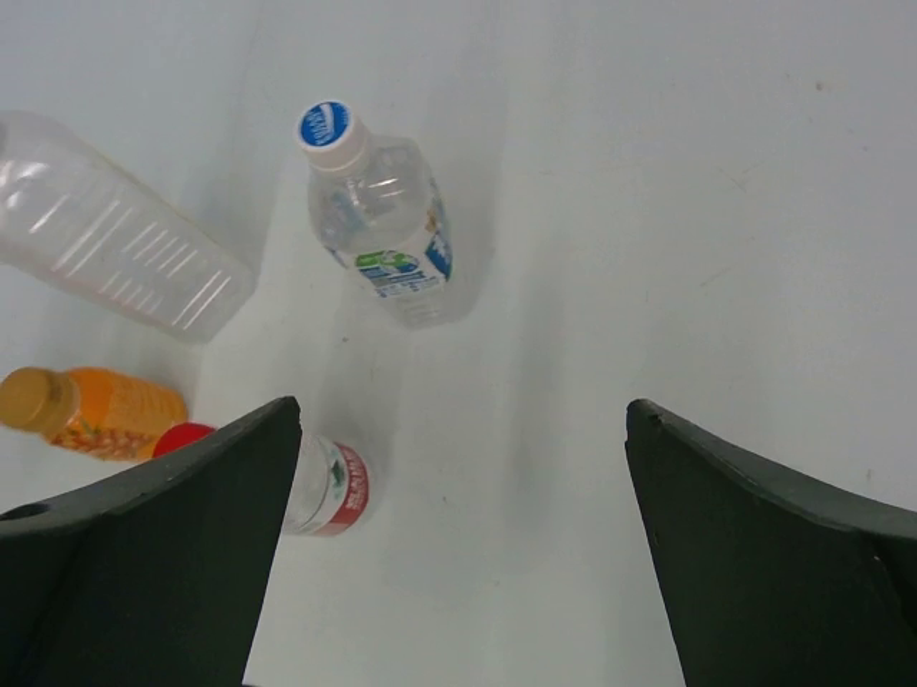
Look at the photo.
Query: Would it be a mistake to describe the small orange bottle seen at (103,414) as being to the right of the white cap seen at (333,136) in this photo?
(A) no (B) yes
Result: (B)
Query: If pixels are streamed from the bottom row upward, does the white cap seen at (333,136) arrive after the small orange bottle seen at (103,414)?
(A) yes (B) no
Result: (A)
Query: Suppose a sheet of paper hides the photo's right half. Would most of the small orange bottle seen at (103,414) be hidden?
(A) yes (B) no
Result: (B)
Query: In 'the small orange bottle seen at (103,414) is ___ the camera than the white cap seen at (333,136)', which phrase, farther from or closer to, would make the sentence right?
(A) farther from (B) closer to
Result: (A)
